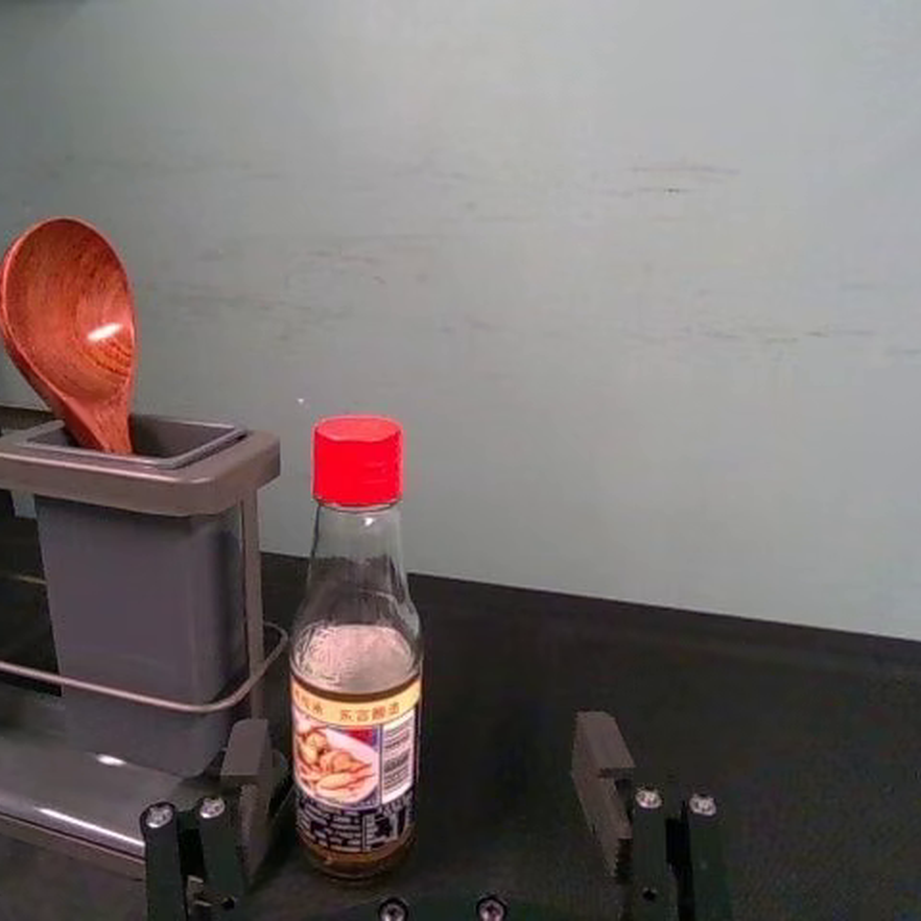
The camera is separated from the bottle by 25 centimeters.
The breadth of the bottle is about 4 centimeters.
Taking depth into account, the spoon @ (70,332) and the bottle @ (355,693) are 16 centimeters apart.
